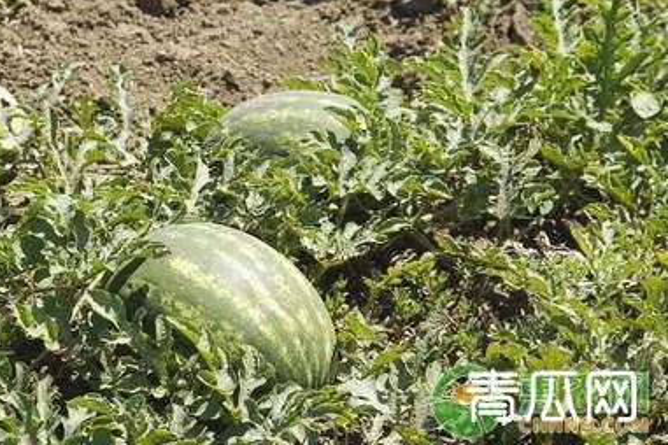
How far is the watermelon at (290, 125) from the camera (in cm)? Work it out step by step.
Edges: (232, 135), (354, 99)
Physical size ~ 33.4 cm
Apparent size = sqrt((354 - 232)**2 + (135 - 99)**2) = 127 px
Focal length ~ 3420 px
Depth = focal length * physical size / apparent size = 3420 * 33.4 / 127 = 899.4 cm
